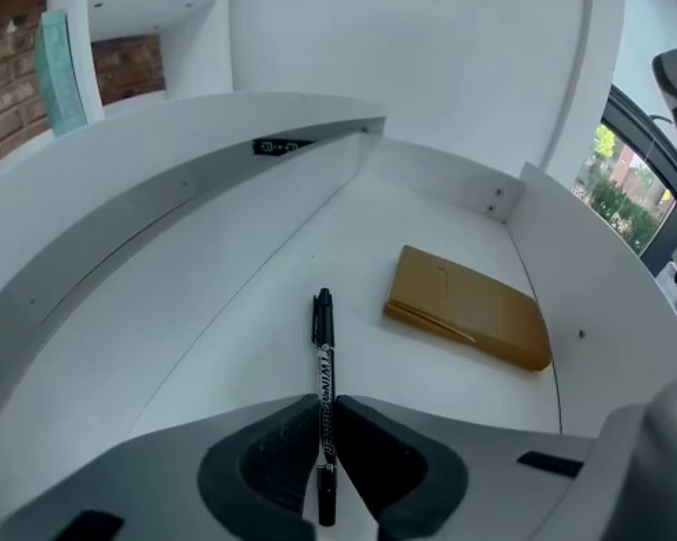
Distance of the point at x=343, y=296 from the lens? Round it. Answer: Looks like 17 centimeters.
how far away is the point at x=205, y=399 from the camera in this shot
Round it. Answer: The point at x=205, y=399 sits about 10 centimeters away.
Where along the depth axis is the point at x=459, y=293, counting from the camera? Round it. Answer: 16 centimeters from the camera.
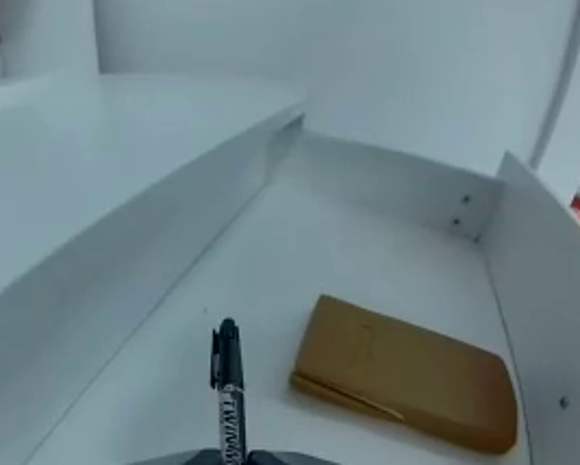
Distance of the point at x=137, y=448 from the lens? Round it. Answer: Looks like 14 centimeters.
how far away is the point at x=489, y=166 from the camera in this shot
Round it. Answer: The point at x=489, y=166 sits about 55 centimeters away.
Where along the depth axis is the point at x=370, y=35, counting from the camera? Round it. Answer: 50 centimeters from the camera.
